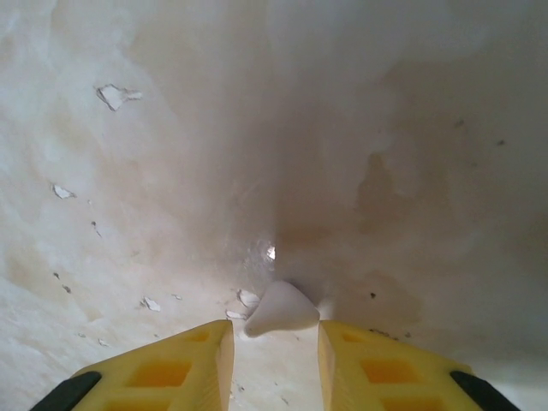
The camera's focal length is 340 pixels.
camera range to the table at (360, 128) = 71 millimeters
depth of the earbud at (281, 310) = 91 millimeters
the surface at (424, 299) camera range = 81 millimeters
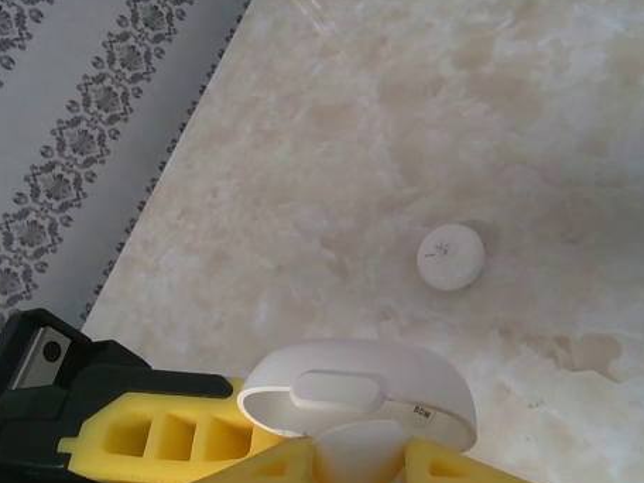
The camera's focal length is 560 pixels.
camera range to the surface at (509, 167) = 413 millimeters
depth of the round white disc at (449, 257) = 387 millimeters
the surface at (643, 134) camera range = 364 millimeters
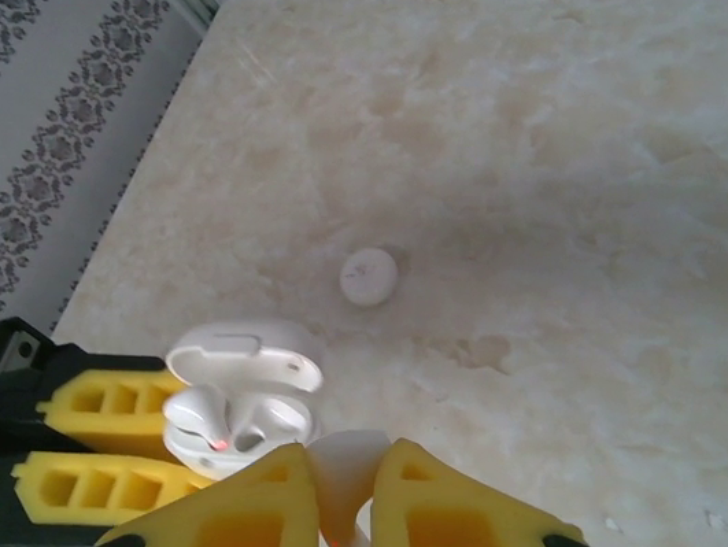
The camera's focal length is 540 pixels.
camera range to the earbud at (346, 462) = 85 millimeters
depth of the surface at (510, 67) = 485 millimeters
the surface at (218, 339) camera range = 149 millimeters
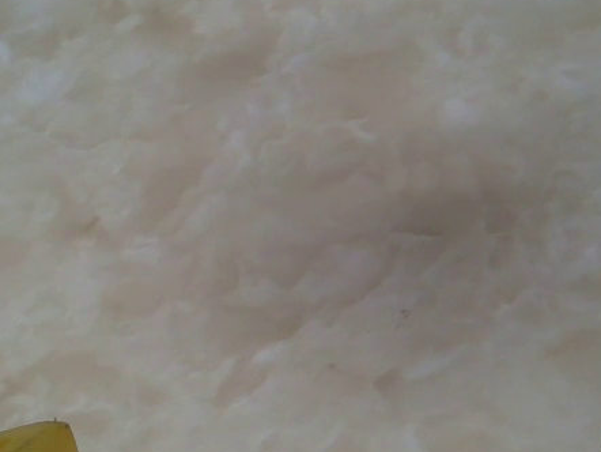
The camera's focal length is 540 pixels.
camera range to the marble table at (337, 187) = 264 millimeters
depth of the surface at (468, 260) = 238 millimeters
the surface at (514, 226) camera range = 240 millimeters
